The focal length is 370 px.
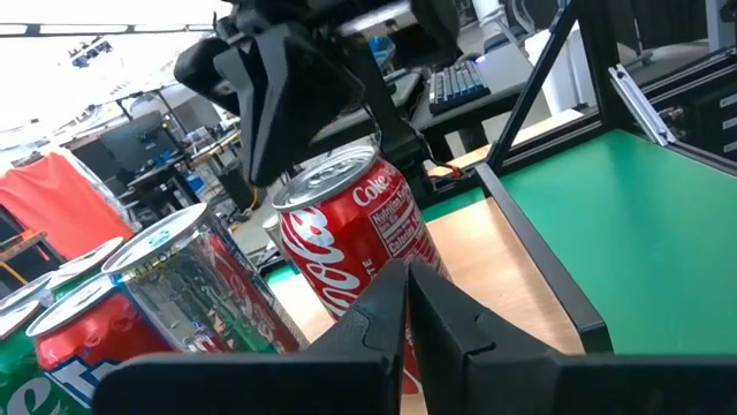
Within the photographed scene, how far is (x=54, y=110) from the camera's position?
421.2 centimetres

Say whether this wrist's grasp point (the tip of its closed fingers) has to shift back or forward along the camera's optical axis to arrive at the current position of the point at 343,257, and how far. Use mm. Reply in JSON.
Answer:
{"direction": "forward", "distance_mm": 38}

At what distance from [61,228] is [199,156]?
1.65 metres

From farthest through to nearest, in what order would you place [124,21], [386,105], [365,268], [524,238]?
[124,21] → [386,105] → [524,238] → [365,268]

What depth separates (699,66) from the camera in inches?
26.20

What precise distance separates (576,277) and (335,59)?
0.36 metres

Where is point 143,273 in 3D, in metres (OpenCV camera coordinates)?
(-0.095, 0.026, 0.154)

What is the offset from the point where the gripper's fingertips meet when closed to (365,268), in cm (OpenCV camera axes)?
(-1.3, 0.4, 4.0)

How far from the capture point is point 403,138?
2.153 feet

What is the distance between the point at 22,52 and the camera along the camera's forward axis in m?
3.92

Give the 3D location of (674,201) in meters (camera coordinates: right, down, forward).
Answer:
(0.360, -0.012, 0.439)

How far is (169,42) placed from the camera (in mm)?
4569

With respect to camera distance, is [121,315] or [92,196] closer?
[121,315]

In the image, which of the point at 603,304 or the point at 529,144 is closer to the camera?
the point at 603,304

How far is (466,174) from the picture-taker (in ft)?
2.30

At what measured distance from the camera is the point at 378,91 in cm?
60.4

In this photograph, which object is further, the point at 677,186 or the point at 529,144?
the point at 529,144

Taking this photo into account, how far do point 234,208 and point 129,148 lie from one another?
1.28 meters

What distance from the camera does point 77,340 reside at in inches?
6.67

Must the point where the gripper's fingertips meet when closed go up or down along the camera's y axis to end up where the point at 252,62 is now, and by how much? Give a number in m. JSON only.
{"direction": "up", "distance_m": 0.101}

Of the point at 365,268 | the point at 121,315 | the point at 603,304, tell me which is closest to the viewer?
the point at 365,268

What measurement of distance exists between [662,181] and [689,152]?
0.07 metres

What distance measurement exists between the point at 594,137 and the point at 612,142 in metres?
0.04

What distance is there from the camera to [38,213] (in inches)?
156.02

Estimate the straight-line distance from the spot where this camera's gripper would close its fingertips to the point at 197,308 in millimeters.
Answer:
106

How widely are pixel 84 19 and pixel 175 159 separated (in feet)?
4.81

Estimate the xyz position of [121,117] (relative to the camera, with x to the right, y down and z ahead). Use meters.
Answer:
(-3.076, -1.155, 4.537)
